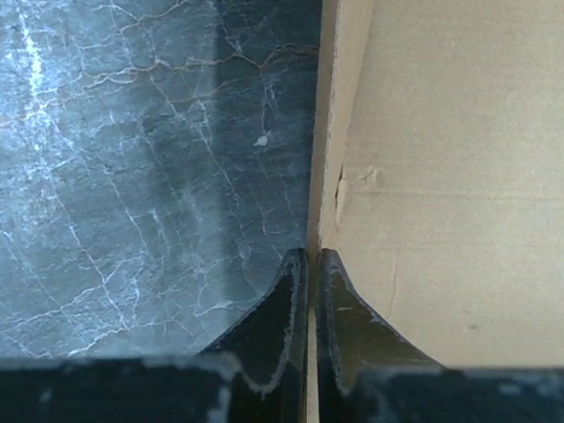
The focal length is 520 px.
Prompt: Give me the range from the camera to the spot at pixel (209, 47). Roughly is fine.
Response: Somewhere near 0.17 m.

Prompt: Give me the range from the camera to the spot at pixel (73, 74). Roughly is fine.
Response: Somewhere near 0.16 m.

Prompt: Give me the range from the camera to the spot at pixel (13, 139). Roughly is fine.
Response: Somewhere near 0.17 m.

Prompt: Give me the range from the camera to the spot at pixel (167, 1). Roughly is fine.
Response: Somewhere near 0.16 m.

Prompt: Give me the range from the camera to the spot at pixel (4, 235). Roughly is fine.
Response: Somewhere near 0.17 m.

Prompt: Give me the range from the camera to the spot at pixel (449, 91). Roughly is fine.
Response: Somewhere near 0.19 m.

